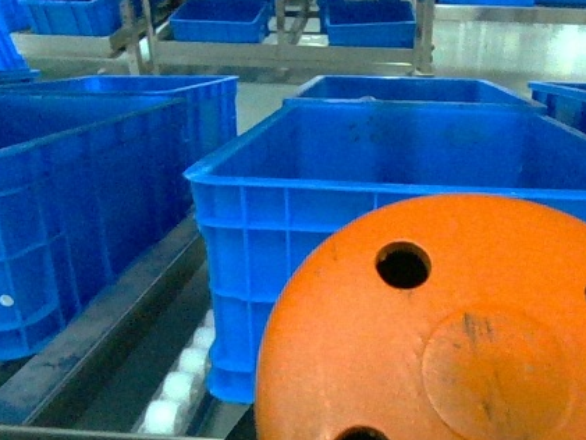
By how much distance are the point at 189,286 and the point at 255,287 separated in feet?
0.909

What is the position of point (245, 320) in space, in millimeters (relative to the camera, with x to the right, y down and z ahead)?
(-31, 68, 372)

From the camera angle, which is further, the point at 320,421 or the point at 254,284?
the point at 254,284

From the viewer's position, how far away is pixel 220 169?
394mm

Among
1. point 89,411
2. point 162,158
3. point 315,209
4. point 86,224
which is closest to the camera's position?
point 315,209

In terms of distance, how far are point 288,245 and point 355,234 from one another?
26.8cm

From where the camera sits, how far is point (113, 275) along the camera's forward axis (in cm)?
57.2

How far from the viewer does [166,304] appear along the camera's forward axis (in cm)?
56.5

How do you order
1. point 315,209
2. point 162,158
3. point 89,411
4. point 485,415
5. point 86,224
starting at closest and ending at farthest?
point 485,415, point 315,209, point 89,411, point 86,224, point 162,158

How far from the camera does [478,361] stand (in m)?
0.071

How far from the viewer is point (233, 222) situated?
1.141 ft

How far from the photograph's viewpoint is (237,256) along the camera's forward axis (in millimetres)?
358

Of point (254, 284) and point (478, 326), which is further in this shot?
point (254, 284)

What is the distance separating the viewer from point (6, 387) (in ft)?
1.266

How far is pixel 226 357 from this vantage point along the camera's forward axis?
15.18 inches

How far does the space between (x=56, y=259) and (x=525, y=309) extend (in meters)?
0.462

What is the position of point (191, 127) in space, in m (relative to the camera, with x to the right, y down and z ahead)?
(-0.158, -0.144, 0.916)

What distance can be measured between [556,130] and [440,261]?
593 millimetres

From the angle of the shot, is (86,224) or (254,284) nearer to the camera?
(254,284)

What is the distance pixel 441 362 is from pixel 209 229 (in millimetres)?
293

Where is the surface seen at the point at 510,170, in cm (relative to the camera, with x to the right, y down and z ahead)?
(28.5, -6.5, 71.8)

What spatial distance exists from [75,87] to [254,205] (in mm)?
926

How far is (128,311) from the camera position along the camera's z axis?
495 mm
